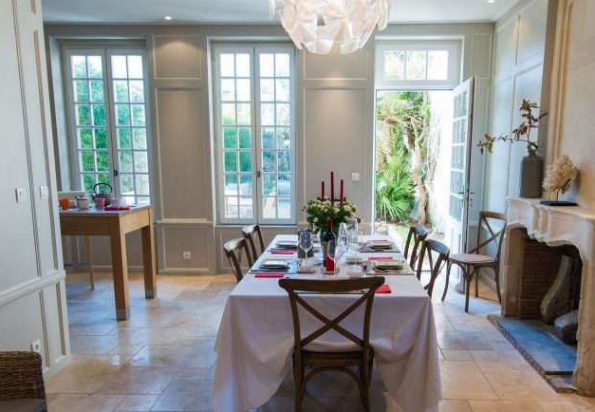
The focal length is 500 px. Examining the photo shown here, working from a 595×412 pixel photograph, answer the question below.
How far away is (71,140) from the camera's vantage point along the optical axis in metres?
6.51

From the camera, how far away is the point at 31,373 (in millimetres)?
2086

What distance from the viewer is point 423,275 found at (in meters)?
6.02

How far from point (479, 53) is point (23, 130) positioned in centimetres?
481

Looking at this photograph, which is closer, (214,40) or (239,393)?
(239,393)

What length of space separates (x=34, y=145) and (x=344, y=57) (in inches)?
144

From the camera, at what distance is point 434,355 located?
7.98 ft

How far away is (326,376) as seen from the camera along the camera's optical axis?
133 inches

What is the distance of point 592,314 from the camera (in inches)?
113

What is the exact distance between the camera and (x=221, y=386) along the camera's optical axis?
2.52 m

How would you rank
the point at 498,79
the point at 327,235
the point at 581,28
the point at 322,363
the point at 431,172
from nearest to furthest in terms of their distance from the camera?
the point at 322,363 < the point at 327,235 < the point at 581,28 < the point at 498,79 < the point at 431,172

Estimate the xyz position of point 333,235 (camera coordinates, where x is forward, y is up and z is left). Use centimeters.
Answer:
(304, -20, -23)

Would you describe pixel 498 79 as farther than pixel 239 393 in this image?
Yes

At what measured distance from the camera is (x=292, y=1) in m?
2.92

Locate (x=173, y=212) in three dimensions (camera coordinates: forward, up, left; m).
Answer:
(6.38, -0.11, 1.53)

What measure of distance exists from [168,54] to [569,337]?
5.22 meters

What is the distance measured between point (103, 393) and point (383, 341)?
1.85 meters

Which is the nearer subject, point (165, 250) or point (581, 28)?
point (581, 28)

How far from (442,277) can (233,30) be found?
3839 mm

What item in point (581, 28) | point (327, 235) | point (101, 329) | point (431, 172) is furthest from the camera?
point (431, 172)

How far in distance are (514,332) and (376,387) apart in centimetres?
150

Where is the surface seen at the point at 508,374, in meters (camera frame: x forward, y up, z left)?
(3.25, -1.17, -1.47)

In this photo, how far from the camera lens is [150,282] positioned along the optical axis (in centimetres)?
540
